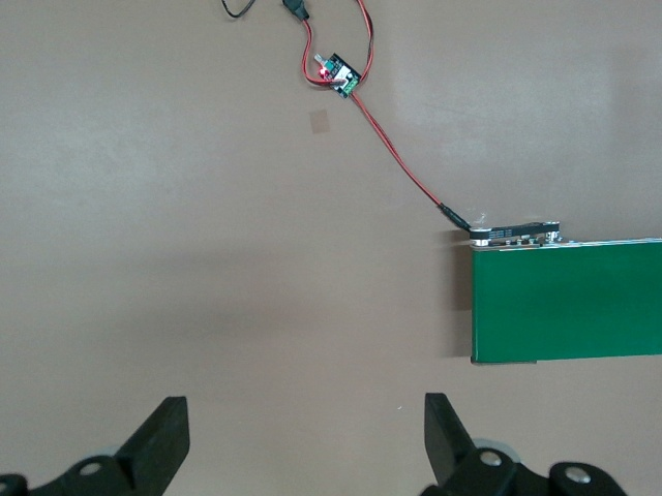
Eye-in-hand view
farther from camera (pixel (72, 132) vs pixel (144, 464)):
pixel (72, 132)
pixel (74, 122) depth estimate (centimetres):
55.5
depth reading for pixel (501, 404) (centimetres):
60.4
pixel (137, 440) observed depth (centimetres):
11.7
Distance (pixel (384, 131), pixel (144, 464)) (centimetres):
49.7
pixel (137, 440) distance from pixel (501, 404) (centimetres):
60.4
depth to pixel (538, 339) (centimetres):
51.0
